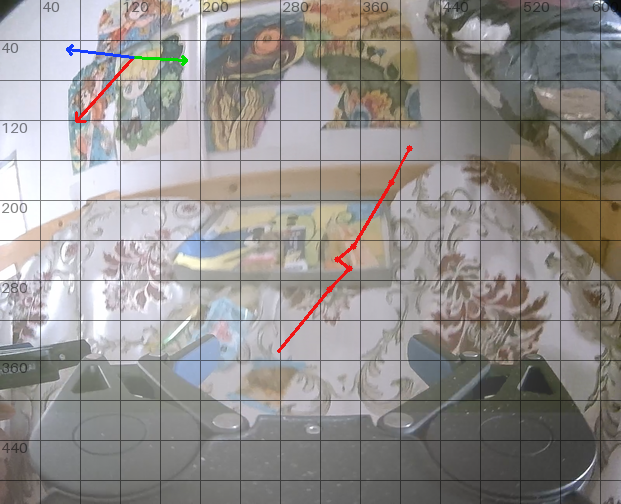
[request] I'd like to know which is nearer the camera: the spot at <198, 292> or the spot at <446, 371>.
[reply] The spot at <446, 371>
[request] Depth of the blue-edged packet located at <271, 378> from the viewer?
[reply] Around 0.327 m
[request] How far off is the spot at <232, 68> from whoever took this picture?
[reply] Around 0.575 m
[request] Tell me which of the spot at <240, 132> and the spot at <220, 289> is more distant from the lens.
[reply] The spot at <240, 132>
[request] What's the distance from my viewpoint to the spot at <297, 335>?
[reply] Around 0.377 m
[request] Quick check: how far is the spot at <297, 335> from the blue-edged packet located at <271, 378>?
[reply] Around 0.071 m
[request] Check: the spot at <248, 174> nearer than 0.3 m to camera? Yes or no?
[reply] No
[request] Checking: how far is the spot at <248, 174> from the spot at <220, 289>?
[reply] Around 0.301 m
